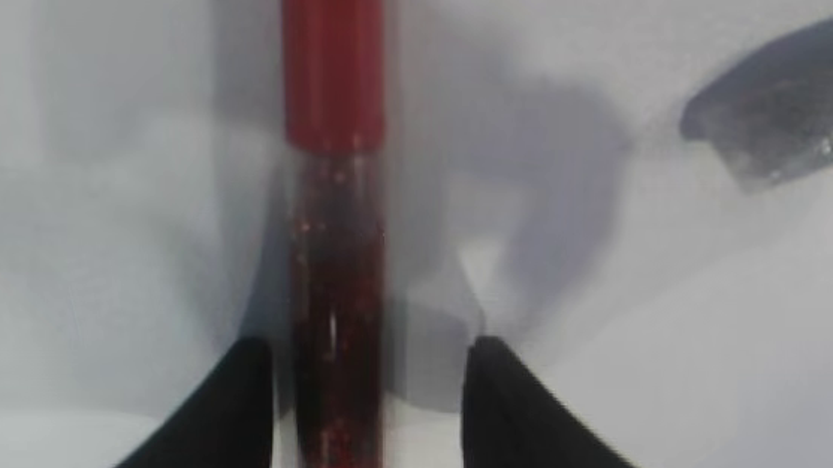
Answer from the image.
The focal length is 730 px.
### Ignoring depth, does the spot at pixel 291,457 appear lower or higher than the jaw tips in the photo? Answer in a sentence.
The spot at pixel 291,457 is lower in the photo.

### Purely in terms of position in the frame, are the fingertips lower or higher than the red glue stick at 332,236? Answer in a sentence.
The fingertips are lower in the frame.

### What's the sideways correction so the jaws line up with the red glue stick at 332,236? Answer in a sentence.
The left-right offset of the red glue stick at 332,236 with respect to the end effector is 0.006 m left.

